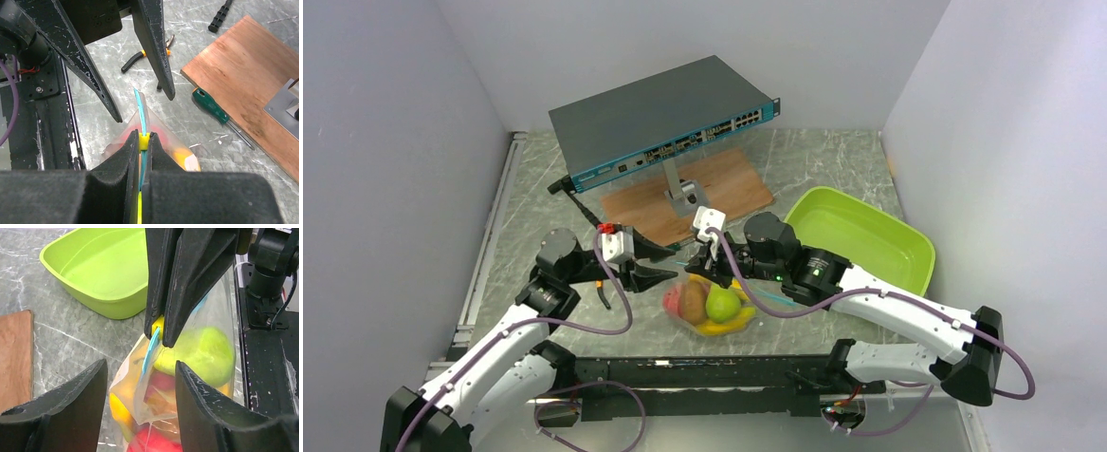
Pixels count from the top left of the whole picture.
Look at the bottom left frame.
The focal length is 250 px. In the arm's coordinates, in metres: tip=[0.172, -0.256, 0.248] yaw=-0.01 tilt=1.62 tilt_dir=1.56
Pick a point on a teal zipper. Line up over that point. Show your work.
Teal zipper: at (152, 348)
Spot straight below the gripper: (157, 448)
Gap right in the picture: about 0.007 m
Gap up in the picture: about 0.010 m
Picture right, in the arm's axes = (cos(yaw), sin(yaw)) = (cos(-0.01), sin(-0.01)) = (1.000, -0.010)
Picture up, in the arm's axes = (-sin(yaw), cos(yaw)) = (0.010, 1.000)
Move = gap right * picture right + gap up * picture up = 0.007 * (1.000, -0.010) + 0.010 * (0.010, 1.000) = (0.007, 0.010) m
Target = tip + move = (0.172, -0.256) + (0.007, 0.010) = (0.179, -0.246) m
Distance to move = sqrt(0.007^2 + 0.010^2) = 0.012 m
Lined up before the move (within 0.02 m)? 0.012 < 0.02, so yes
